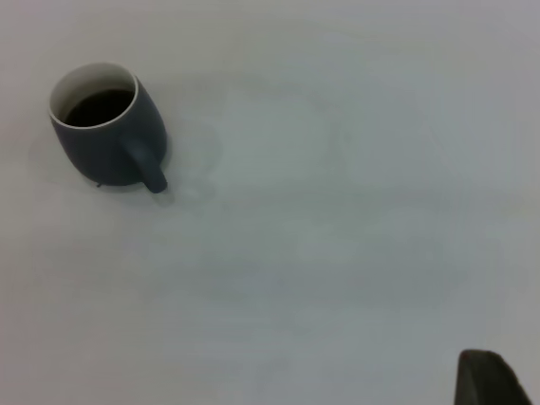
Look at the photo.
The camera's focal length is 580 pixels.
1. What's the camera depth reading for the dark coffee? Round it.
55cm
2. Determine whether the cup is wider than 20cm.
No
3. Compute the depth of the cup in camera coordinates. Round it.
49cm
4. I'm wondering how far the dark coffee @ (102, 106) is from the cup @ (108, 125). Round it.
7cm
